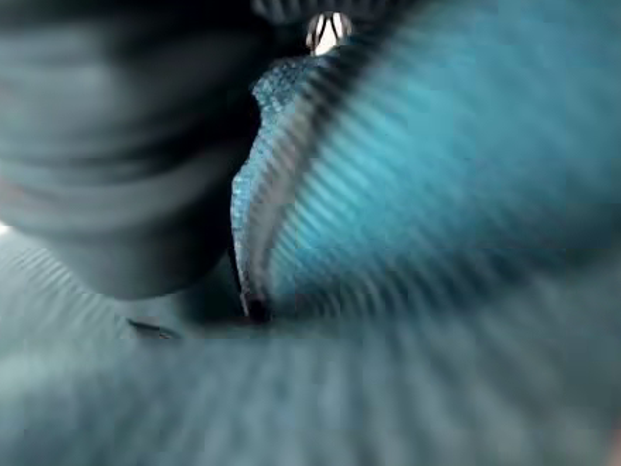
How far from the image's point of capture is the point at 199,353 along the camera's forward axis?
0.076 meters

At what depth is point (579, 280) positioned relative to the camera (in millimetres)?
68

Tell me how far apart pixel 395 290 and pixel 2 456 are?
0.070m

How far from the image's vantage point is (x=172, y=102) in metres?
0.072

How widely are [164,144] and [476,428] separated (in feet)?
0.211

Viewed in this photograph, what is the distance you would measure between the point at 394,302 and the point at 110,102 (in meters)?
0.057

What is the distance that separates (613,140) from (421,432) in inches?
2.09

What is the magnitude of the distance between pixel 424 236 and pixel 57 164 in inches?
2.60

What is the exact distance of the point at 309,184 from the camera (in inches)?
4.04

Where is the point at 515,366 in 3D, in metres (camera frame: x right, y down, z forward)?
(0.028, 0.019, 0.064)

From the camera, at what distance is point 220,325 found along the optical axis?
96mm

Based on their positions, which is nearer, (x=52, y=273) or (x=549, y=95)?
(x=549, y=95)

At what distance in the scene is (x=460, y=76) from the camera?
0.089m

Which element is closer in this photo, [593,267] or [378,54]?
[593,267]

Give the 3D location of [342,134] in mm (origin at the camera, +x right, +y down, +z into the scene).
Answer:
(7, -22, 103)

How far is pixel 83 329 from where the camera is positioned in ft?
0.290

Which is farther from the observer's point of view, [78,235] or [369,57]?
[369,57]

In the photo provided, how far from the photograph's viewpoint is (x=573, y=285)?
0.068 metres

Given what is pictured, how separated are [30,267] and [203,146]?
0.192ft

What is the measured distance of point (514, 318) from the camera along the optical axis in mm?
68

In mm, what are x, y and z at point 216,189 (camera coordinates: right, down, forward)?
(-18, -8, 86)
